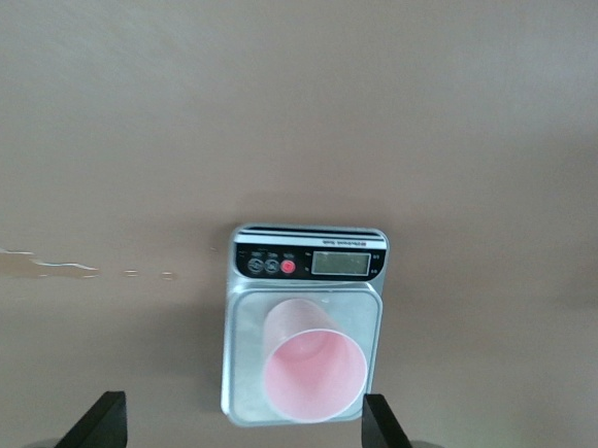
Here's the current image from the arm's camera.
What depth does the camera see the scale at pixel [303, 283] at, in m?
It's about 0.350 m away.
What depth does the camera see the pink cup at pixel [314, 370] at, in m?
It's about 0.364 m away.
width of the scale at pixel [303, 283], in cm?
13.8 cm
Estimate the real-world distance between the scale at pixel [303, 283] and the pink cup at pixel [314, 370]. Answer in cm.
Around 8.2 cm, point to point.
